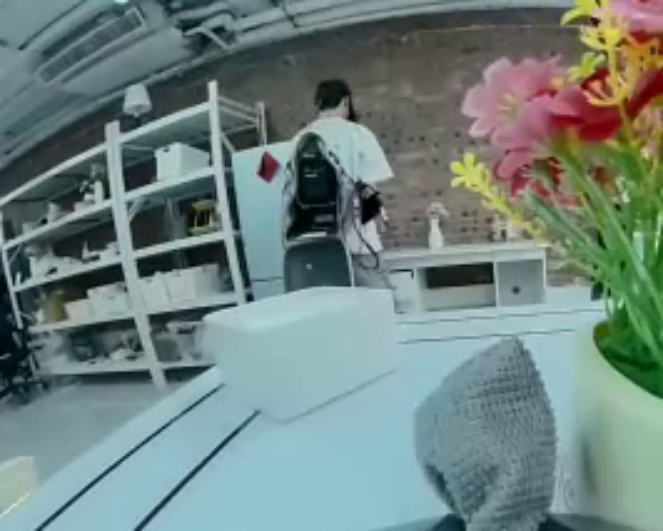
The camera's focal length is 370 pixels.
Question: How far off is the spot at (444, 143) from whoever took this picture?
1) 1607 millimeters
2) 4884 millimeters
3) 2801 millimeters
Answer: 3) 2801 millimeters

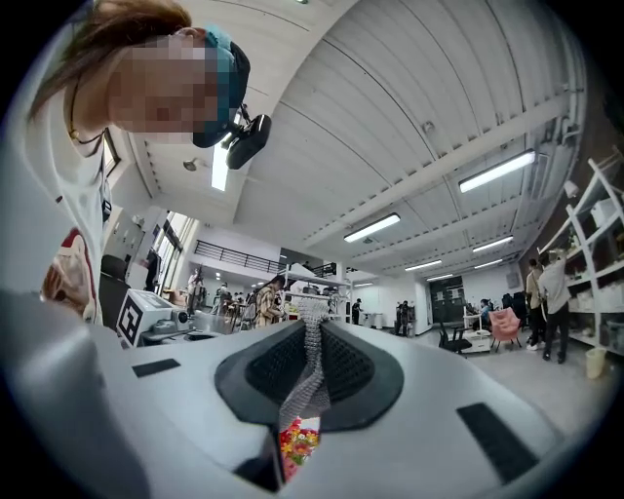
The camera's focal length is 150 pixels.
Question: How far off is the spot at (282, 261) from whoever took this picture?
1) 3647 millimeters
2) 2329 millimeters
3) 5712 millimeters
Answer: 3) 5712 millimeters

